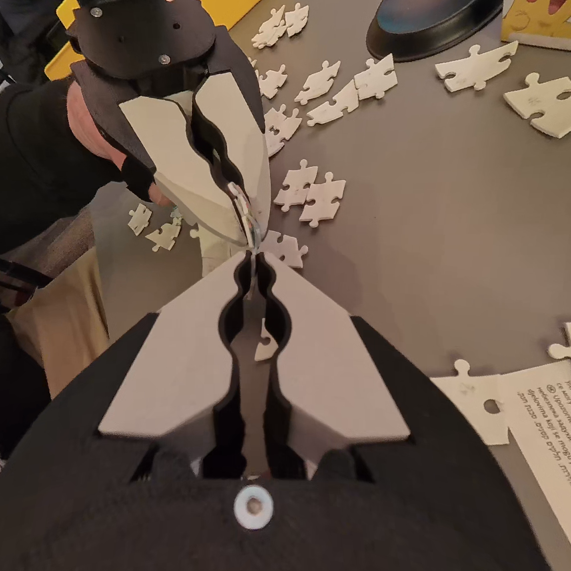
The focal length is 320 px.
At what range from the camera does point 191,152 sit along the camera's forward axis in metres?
0.16

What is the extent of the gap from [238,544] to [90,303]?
0.36 metres

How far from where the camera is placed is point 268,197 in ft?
0.56

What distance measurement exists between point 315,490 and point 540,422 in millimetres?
123

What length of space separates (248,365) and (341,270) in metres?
0.08

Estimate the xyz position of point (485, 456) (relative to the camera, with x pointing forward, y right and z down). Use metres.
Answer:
(0.065, 0.037, 0.032)

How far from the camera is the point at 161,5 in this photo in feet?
0.56

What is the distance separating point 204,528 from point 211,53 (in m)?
0.21

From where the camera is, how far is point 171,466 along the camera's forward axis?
5.6 centimetres

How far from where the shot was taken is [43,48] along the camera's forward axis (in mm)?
1485

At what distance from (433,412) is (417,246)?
0.405 feet

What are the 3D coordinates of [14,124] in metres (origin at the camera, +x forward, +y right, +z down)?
(0.221, -0.204, -0.122)

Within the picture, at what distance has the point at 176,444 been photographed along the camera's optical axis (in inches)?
2.45

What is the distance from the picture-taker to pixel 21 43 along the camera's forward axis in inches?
56.40

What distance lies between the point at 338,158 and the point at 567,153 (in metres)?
0.12

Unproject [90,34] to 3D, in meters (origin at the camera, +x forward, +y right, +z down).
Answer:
(0.155, -0.100, -0.129)

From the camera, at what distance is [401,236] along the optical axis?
0.19 metres

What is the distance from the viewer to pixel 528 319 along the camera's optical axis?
0.15 m
